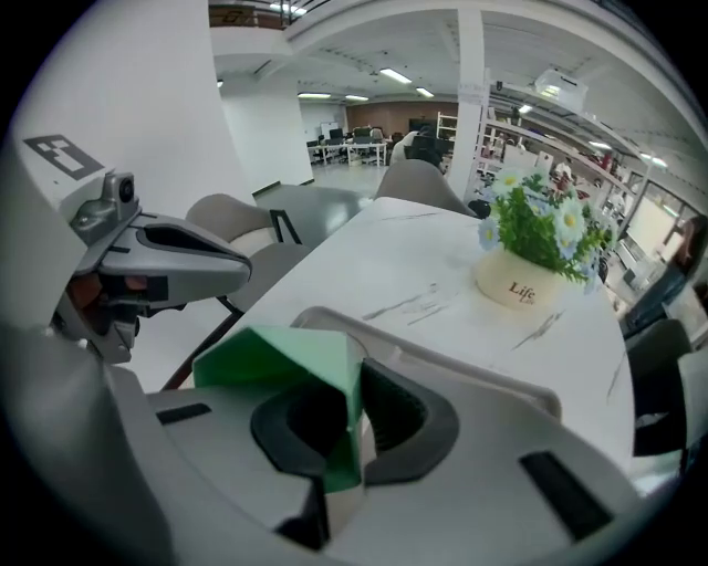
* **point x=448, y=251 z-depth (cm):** 28.6
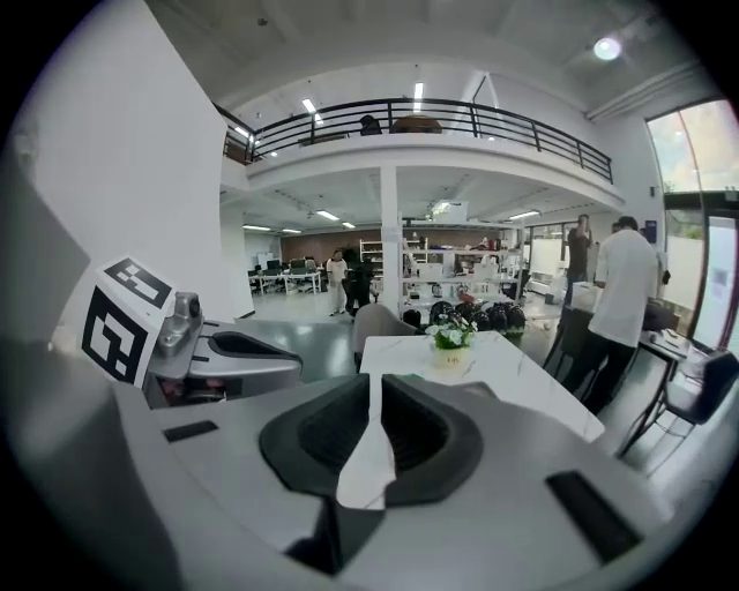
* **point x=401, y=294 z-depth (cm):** 254.3
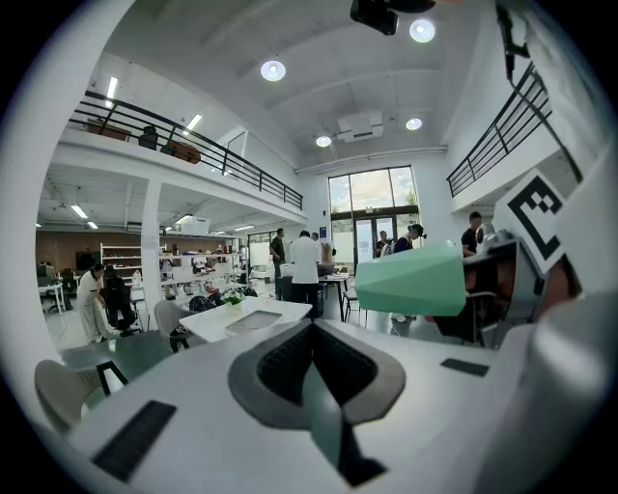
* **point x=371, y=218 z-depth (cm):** 520.6
